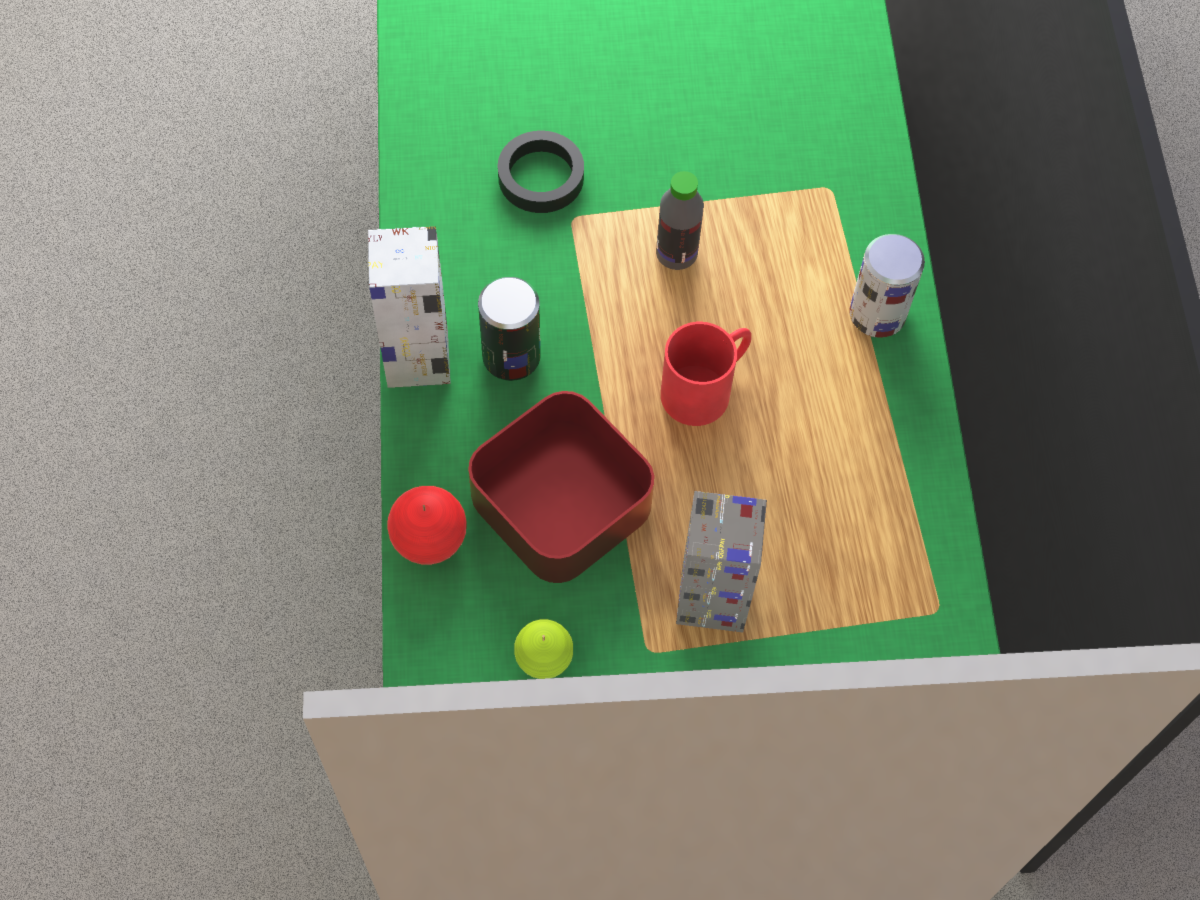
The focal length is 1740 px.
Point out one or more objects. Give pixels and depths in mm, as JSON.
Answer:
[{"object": "mug", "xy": [700, 363], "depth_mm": 1969}, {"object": "bin", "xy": [561, 486], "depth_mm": 1904}]

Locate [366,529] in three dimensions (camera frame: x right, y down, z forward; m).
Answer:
(-0.375, 0.128, 2.795)

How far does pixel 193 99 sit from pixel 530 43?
1.192m

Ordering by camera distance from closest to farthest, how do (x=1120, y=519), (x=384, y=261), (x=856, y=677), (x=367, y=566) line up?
(x=856, y=677), (x=384, y=261), (x=1120, y=519), (x=367, y=566)

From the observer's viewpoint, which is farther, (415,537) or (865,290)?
(865,290)

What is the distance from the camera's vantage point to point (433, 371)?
193.3 centimetres

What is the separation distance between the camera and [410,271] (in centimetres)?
177.7

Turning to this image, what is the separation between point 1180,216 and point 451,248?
5.297 feet

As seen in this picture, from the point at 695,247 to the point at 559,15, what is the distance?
1.327 feet

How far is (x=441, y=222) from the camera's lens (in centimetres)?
206.0

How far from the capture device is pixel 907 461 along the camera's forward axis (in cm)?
193.0

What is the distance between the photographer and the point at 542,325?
78.71 inches

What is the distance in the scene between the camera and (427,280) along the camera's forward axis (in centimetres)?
177.3

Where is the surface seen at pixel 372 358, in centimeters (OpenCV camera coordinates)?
(-38.4, -15.4, 293.7)

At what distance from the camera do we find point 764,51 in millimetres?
2184

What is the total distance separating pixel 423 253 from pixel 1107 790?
1.095m

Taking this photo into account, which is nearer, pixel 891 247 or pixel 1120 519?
pixel 891 247

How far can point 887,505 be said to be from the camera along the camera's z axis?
1905 millimetres
